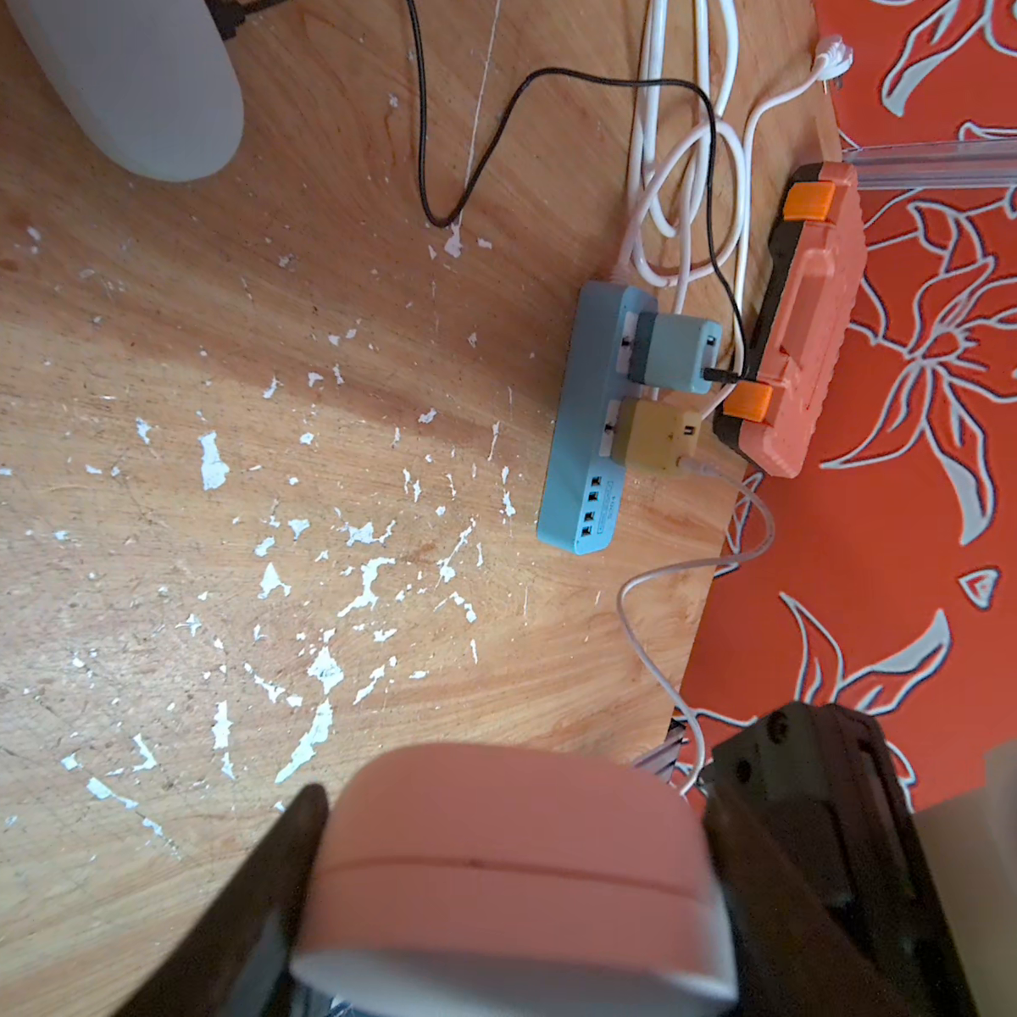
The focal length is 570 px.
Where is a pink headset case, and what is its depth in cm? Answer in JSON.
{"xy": [509, 871], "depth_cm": 6.6}
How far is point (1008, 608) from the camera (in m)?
0.61
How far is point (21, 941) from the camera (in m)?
0.20
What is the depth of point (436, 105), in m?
0.24
